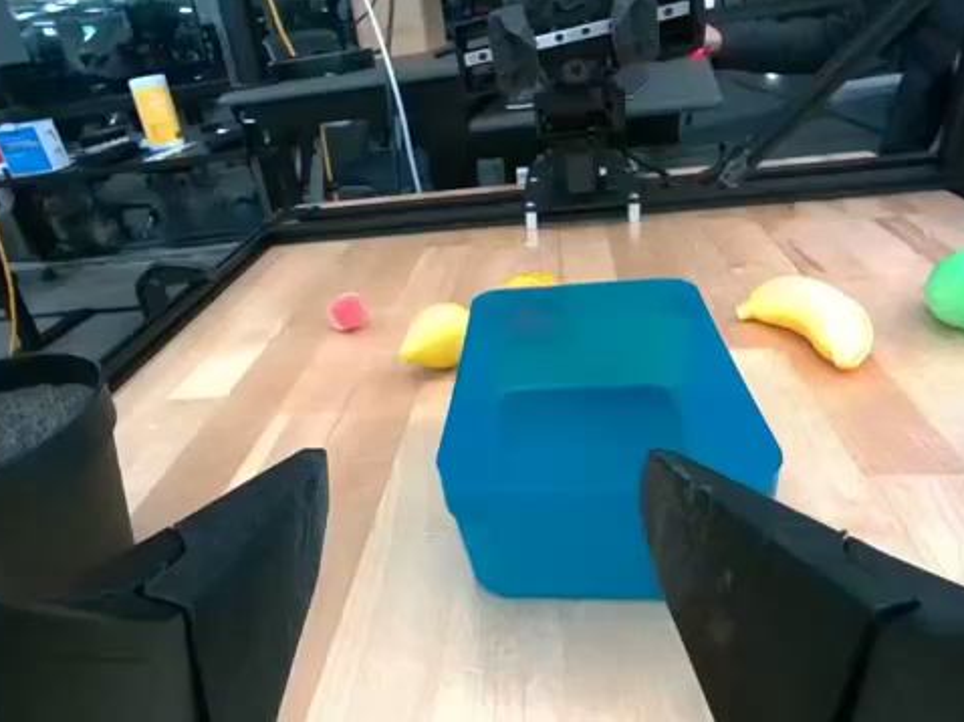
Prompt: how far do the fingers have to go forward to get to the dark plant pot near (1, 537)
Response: Approximately 5 in.

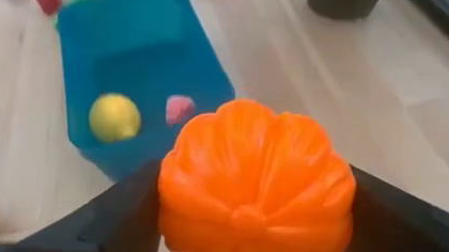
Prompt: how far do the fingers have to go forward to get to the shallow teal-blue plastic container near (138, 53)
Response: Approximately 12 in.

